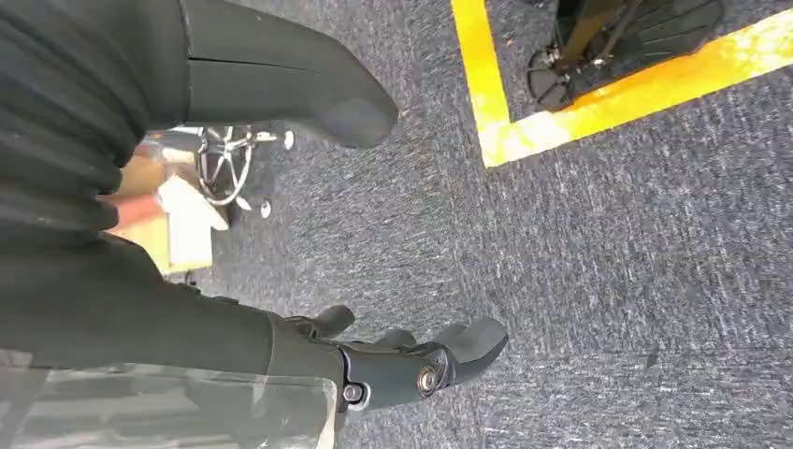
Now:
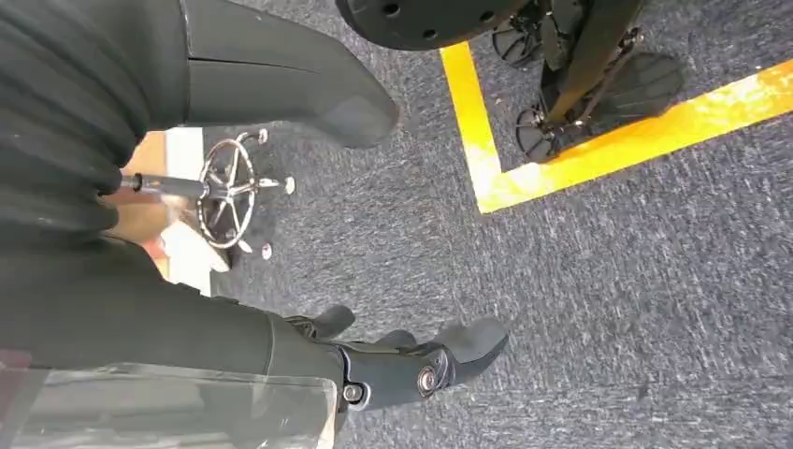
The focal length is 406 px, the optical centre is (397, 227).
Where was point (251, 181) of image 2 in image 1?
[248, 136]
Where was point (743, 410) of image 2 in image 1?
[763, 381]
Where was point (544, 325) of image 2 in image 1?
[549, 288]
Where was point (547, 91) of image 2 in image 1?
[563, 23]
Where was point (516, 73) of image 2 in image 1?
[531, 10]
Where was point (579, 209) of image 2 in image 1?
[593, 161]
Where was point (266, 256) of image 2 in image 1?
[265, 214]
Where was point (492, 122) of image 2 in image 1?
[502, 66]
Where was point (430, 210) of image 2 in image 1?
[432, 164]
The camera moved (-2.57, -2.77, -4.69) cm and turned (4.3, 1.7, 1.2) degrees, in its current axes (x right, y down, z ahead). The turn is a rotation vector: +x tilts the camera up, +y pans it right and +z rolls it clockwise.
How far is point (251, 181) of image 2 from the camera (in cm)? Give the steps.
Match in image 1: (248, 136)
Lens distortion: small
Corrected for the turn = (248, 136) rotated by (-4.3, -1.7, -1.2) degrees = (235, 170)
Parallax in x = 235 − 251 = -16 px
Pixels from centre = 235 − 397 = -162 px
Depth = (focal length × move right − pixels from centre × move ahead) ÷ parallax = (406 × (-2.57) − (-162) × (-4.69)) ÷ (-16) = (-1043.42 − 759.78) ÷ (-16) = -1803.2 ÷ (-16) = 112.7 cm
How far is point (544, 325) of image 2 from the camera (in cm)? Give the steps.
Match in image 1: (549, 288)
Lens distortion: small
Corrected for the turn = (549, 288) rotated by (-4.3, -1.7, -1.2) degrees = (539, 316)
Parallax in y = 316 − 325 = -9 px, too small to triangulate
Depth ≈ 68.8 cm
